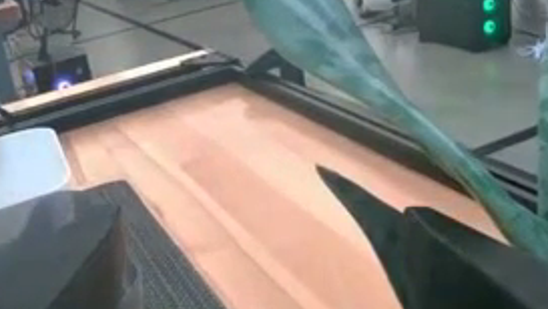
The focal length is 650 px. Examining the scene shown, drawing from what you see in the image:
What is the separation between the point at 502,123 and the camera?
2.810m

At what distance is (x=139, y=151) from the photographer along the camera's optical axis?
0.656 metres

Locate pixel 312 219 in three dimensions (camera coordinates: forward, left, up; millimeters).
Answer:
(482, -26, -47)

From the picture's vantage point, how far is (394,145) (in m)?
0.559

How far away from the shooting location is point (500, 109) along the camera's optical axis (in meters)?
2.948

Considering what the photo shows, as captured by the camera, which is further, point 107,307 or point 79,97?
point 79,97

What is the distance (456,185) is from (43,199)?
29.8 cm

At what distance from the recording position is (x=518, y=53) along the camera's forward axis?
3627 millimetres

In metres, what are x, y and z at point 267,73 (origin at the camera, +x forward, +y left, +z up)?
(0.780, 0.010, 0.098)

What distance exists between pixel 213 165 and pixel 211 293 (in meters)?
0.203

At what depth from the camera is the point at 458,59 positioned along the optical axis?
3684 mm

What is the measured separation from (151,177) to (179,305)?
0.211 meters

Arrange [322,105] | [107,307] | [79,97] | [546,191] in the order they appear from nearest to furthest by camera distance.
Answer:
[107,307] → [546,191] → [322,105] → [79,97]

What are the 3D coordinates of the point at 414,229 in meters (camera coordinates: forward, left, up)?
(0.105, -0.022, -0.012)

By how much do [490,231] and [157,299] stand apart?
0.219 m

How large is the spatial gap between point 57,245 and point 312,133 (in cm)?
55.7

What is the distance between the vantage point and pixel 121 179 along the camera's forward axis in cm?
59.8

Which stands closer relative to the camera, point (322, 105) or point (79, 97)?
point (322, 105)

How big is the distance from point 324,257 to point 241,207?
10.3 cm

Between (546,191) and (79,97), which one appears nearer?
(546,191)

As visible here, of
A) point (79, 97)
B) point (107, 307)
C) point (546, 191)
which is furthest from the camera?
point (79, 97)

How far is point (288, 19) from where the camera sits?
0.115 metres

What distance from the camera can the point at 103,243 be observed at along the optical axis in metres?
0.086
